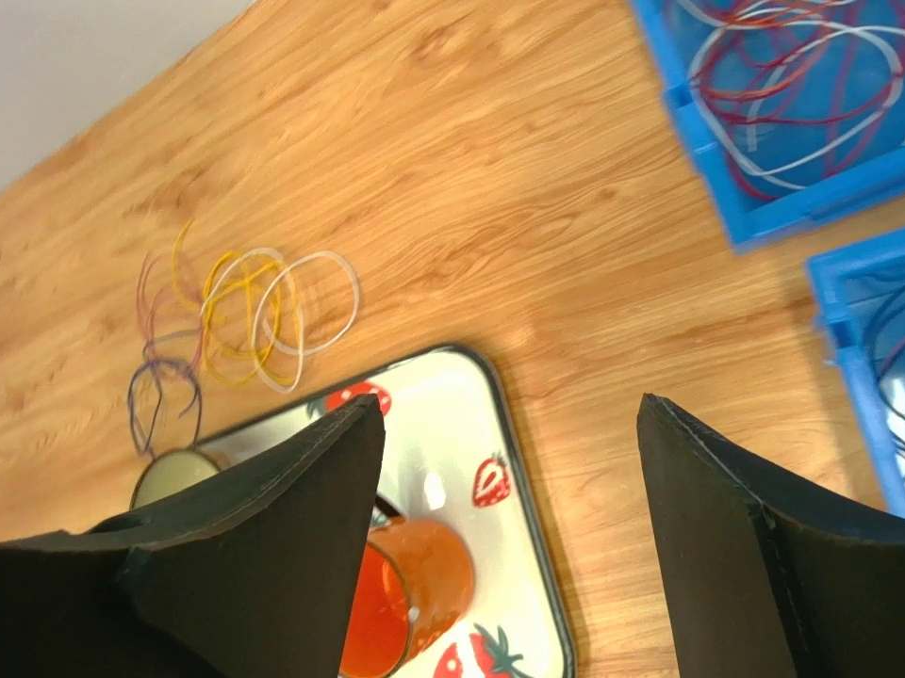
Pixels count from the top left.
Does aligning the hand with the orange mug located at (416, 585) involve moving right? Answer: No
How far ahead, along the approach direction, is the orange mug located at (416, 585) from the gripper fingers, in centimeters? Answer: 4 centimeters
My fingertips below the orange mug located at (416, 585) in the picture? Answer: No
